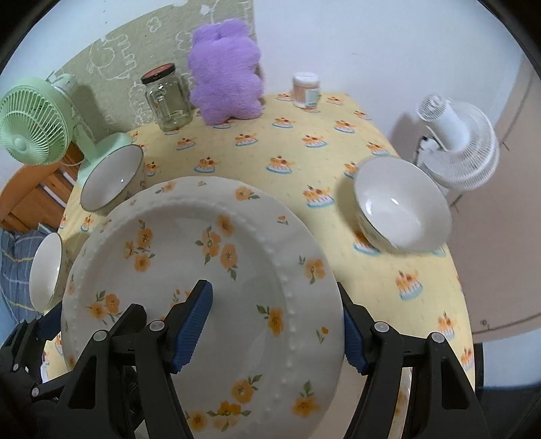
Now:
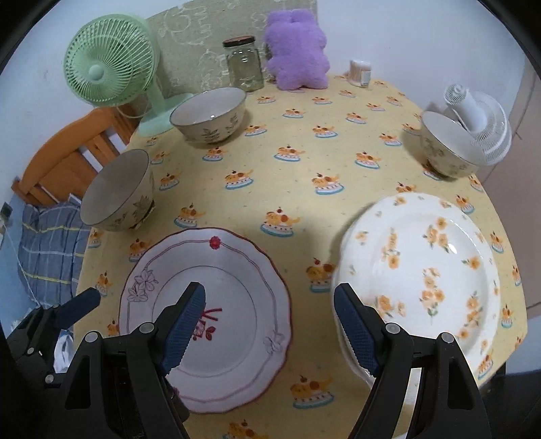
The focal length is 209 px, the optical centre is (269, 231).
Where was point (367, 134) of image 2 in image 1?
[287, 191]
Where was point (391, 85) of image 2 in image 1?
[348, 101]
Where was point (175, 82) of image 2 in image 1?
[110, 120]
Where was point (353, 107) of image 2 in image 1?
[283, 145]
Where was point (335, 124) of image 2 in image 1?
[250, 178]
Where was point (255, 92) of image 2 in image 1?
[180, 130]
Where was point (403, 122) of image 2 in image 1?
[348, 160]
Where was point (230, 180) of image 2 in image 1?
hidden
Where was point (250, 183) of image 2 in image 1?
hidden
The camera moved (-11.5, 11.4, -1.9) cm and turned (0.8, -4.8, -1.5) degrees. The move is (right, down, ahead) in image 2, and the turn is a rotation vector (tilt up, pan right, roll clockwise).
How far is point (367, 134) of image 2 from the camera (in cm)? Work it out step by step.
In image 1: (287, 191)
Lens distortion: too large to triangulate
Estimated depth ≈ 29.4 cm
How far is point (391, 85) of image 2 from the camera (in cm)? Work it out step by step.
In image 1: (348, 101)
Lens distortion: too large to triangulate
Estimated depth ≈ 40.1 cm
